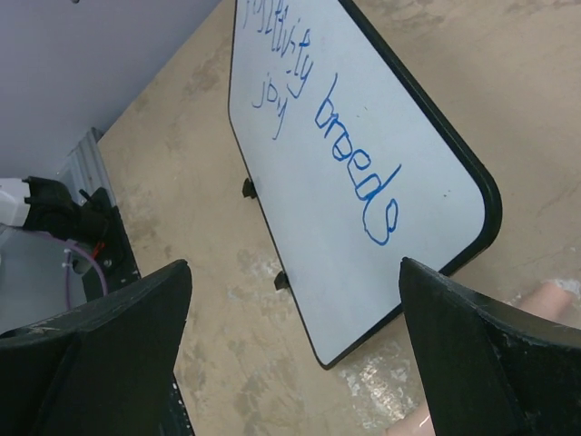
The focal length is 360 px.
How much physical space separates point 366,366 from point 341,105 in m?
0.278

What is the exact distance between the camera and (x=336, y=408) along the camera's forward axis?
391 mm

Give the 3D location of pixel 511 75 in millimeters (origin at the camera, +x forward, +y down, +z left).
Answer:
(400, -168, -242)

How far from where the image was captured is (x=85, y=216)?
636mm

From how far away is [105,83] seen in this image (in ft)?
2.547

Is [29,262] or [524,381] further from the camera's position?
[29,262]

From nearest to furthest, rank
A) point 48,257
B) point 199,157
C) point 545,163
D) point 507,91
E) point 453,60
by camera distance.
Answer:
point 545,163 → point 507,91 → point 453,60 → point 199,157 → point 48,257

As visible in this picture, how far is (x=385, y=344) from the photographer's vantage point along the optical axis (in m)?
0.385

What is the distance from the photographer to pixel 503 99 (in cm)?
39.7

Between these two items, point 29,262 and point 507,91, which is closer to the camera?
point 507,91

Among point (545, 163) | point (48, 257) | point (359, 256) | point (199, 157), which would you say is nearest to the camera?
point (359, 256)

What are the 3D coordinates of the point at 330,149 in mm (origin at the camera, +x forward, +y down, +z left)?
(281, -58, -26)

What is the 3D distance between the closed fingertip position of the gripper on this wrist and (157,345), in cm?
6.0

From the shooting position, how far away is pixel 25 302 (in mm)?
760

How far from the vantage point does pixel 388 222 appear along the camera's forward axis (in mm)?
228

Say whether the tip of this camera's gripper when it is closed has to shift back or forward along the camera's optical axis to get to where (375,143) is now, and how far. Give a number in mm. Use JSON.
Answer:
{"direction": "forward", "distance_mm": 78}

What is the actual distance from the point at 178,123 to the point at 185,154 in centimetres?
8.3

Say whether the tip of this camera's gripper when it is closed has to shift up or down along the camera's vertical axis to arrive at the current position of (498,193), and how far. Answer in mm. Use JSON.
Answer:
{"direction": "up", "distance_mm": 31}

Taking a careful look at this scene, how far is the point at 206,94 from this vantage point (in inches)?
26.27

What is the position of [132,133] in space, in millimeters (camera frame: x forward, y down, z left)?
(757, -191, 354)

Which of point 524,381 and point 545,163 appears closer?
point 524,381

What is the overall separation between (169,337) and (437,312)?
0.292 feet

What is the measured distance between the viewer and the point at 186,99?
27.27 inches

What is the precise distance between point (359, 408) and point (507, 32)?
0.463 metres

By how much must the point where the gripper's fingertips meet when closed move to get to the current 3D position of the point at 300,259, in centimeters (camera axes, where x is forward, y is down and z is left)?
(23.5, 2.0, -0.5)

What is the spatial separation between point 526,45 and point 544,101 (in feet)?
0.252

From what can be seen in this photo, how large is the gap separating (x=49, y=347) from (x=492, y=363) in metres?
0.089
